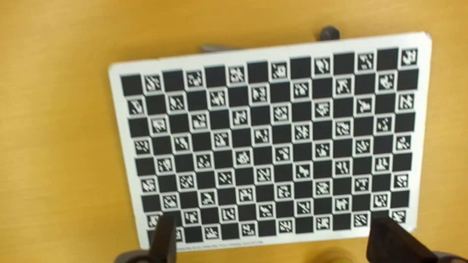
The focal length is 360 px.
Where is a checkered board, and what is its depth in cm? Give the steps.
Position in the image: (273, 133)
Opposite edges: (124, 160), (423, 131)
Apparent size = √((423 − 124)² + (160 − 131)²) = 300 px
Real size ≈ 29.9 cm
Distance = focal length × real size ÷ apparent size = 360 × 29.9 ÷ 300 = 35.9 cm
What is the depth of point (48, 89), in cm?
36.5
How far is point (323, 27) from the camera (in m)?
0.346
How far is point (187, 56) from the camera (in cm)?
35.5
